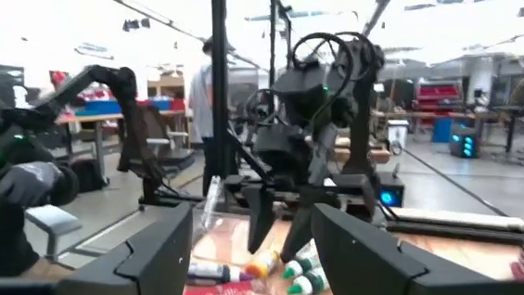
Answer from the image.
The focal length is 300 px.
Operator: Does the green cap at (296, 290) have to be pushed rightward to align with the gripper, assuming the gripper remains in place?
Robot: no
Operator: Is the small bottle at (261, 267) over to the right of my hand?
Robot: yes
